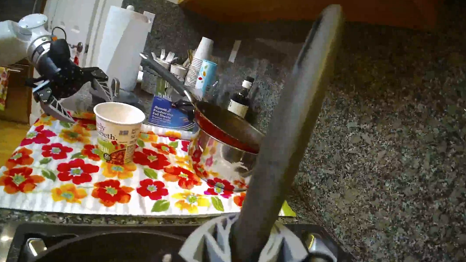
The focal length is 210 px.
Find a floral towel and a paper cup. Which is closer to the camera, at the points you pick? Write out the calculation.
Floral towel: pixel (56, 172), depth ~ 30.1 cm
Paper cup: pixel (112, 127), depth ~ 34.2 cm
Comparison: 30.1 < 34.2
Closer to the camera: floral towel
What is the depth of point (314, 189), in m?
0.527
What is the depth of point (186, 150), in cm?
54.3
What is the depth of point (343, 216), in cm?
44.6
